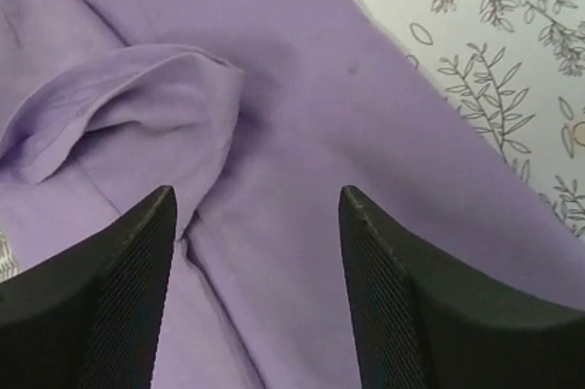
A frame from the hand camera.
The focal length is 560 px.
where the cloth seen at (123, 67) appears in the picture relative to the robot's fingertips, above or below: above
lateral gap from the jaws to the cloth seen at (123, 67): left by 6.3 cm
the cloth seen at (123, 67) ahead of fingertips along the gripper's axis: 10.5 cm
